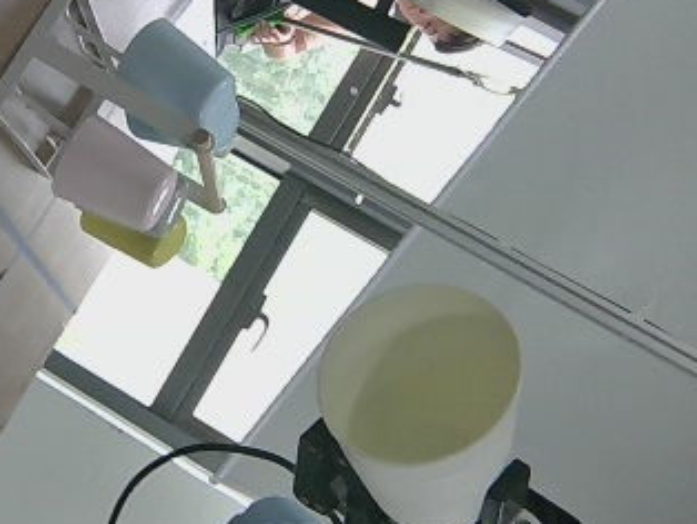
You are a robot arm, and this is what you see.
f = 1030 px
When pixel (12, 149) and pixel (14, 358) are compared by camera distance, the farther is pixel (14, 358).
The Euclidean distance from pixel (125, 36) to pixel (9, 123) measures 21.7 centimetres.
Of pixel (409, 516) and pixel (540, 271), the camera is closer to pixel (409, 516).
